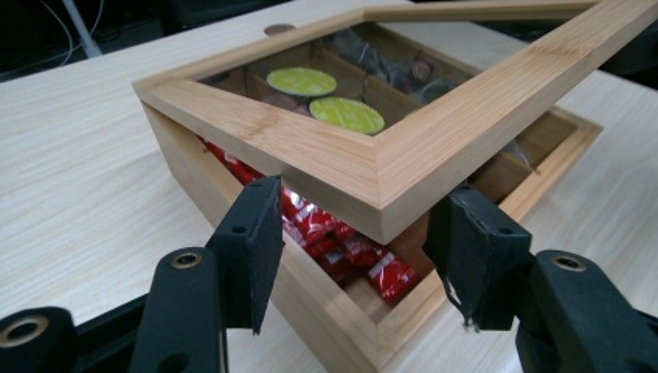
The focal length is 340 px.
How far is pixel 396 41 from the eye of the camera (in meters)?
0.279

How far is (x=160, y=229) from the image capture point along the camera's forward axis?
0.251 metres

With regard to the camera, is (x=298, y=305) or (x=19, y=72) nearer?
(x=298, y=305)

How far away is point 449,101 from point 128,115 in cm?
34.2

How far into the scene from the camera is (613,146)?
12.98 inches

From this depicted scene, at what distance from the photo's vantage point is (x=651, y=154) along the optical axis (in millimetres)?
323

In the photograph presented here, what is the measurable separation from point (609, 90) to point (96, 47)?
205.3cm

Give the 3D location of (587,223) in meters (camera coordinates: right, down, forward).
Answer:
(0.207, 0.030, 0.265)

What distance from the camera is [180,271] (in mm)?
62

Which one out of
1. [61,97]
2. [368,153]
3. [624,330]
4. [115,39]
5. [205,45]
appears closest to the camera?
[624,330]

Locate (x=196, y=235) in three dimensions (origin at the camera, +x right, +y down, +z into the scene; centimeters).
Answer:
(-9.7, 3.7, 24.8)

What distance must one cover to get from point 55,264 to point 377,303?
0.220 meters

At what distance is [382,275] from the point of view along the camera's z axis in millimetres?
204

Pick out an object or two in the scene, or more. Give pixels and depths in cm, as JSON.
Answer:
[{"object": "lid", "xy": [325, 156], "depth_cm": 9.7}]

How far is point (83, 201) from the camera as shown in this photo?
0.267 m

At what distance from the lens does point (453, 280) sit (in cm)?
8.2

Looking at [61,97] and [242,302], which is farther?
[61,97]

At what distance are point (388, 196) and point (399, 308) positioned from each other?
7.9cm
